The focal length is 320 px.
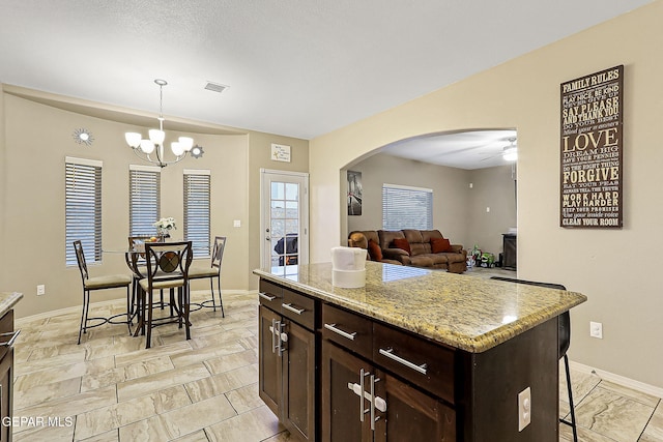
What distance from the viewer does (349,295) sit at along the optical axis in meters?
1.34

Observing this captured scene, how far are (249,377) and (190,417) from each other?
1.88 ft

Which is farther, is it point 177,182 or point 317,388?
point 177,182

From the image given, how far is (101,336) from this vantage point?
133 inches

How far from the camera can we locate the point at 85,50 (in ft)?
9.39

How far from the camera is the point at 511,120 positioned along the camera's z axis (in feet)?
9.97

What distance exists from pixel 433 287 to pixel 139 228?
15.8 feet

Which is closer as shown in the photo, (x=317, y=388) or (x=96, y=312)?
(x=317, y=388)

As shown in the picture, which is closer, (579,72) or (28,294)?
(579,72)

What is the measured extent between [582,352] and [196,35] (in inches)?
162

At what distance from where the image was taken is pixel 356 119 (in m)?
4.83

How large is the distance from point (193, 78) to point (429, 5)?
2.48 m

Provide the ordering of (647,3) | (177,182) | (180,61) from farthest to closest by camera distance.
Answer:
(177,182), (180,61), (647,3)

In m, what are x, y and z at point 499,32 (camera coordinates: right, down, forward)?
(1.38, -1.55, 2.61)

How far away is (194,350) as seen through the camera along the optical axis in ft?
10.0

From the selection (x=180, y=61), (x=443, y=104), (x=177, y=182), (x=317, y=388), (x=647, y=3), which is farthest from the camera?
(x=177, y=182)

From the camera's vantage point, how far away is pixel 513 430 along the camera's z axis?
1026mm

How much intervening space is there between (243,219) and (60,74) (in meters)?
2.95

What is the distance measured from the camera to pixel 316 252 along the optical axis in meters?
5.88

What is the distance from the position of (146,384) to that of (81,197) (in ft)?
10.7

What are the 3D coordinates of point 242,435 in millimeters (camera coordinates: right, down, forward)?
(-515, 1248, 1847)

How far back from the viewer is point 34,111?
3.94 m

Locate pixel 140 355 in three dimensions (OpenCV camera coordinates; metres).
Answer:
(-1.77, 1.25, 2.94)
